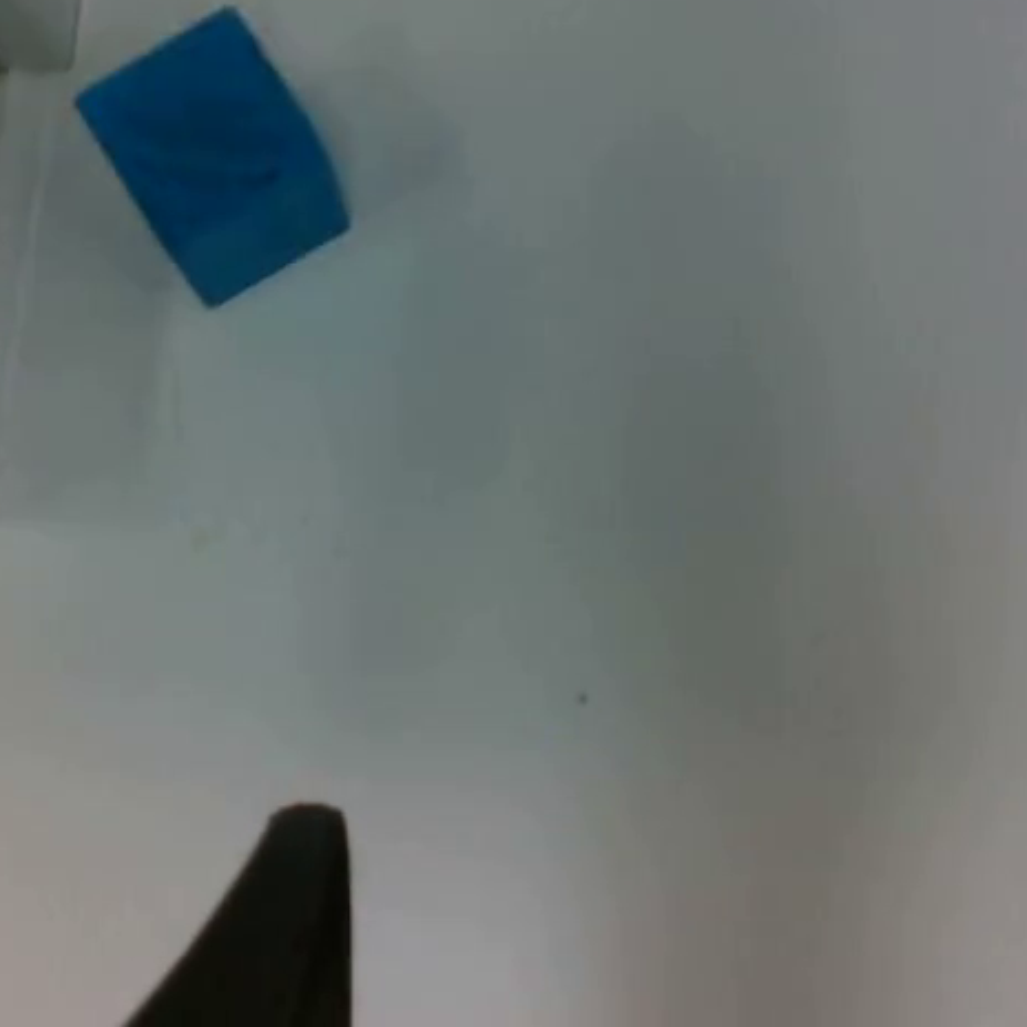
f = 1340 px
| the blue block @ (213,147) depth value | 34.7 cm |
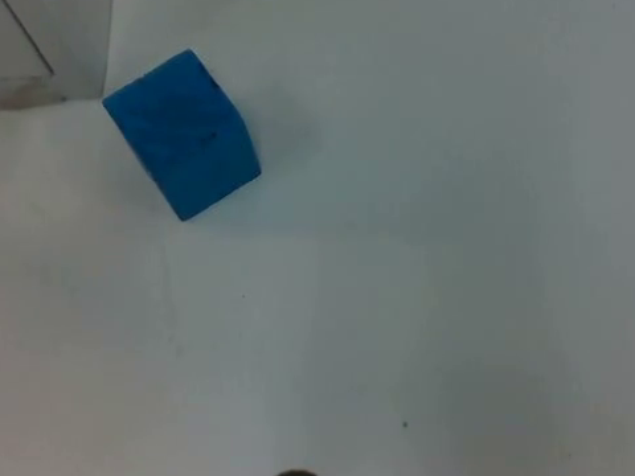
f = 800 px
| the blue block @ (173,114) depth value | 37.3 cm |
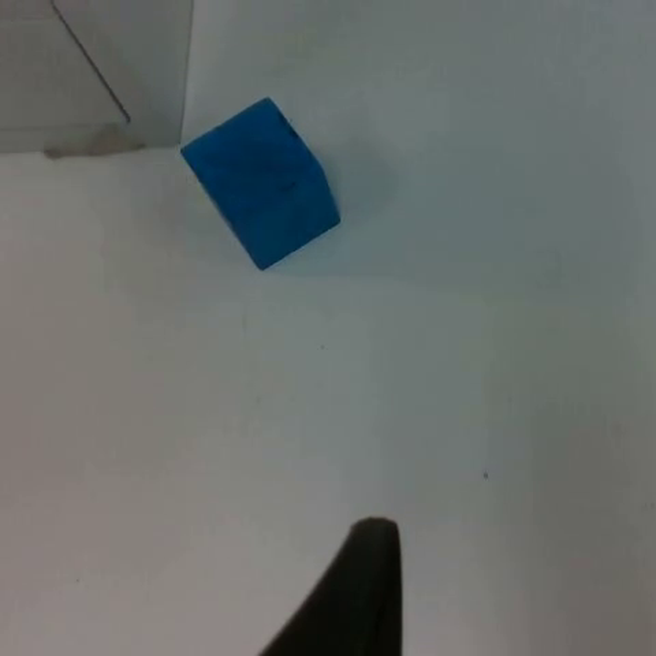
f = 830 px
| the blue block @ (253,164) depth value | 38.1 cm |
